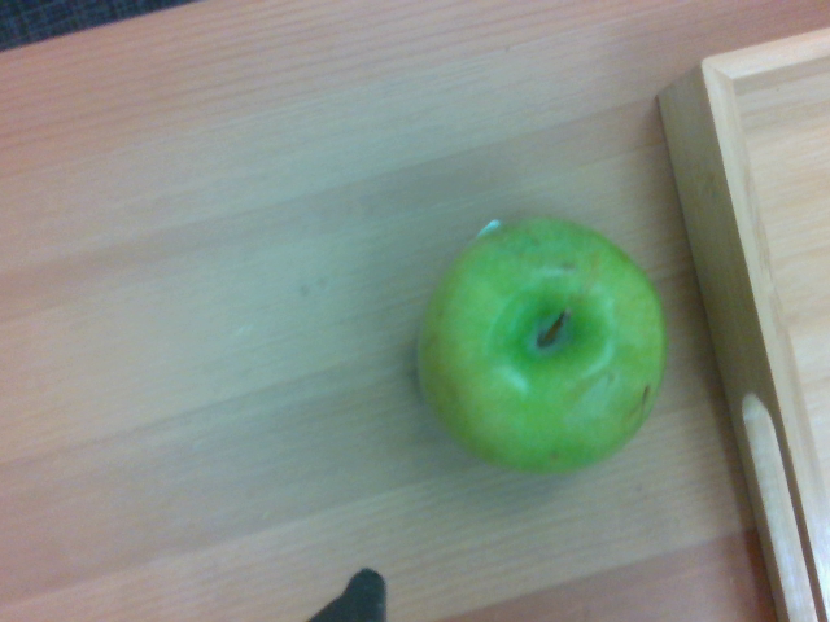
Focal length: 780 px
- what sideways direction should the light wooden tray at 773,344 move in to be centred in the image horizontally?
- left
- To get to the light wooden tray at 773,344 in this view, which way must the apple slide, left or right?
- right
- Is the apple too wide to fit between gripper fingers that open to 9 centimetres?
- no
